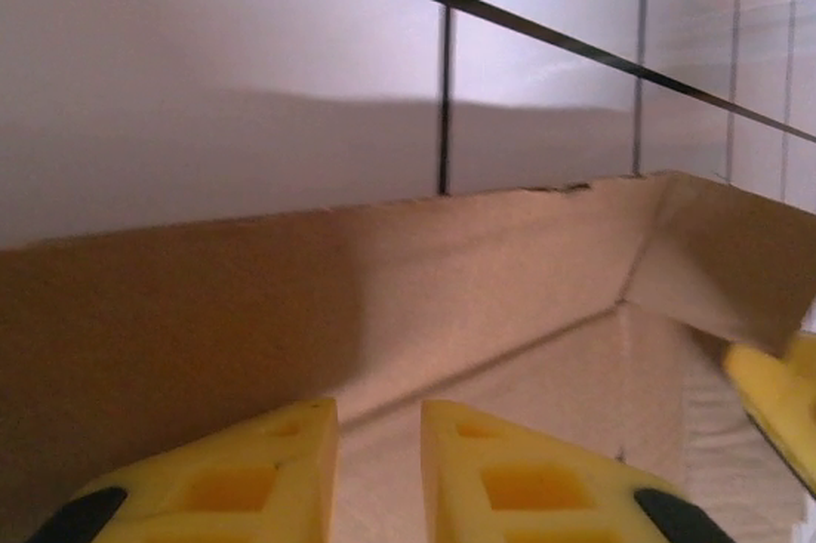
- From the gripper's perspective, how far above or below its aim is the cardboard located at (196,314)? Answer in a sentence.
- To line the gripper up with the cardboard located at (196,314) in its own frame, it must move 21 millimeters up.
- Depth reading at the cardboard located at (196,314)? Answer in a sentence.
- The cardboard located at (196,314) has a depth from the camera of 85 millimeters.
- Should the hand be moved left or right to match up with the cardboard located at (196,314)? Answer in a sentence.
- In this image, the cardboard located at (196,314) sits on the gripper's left.
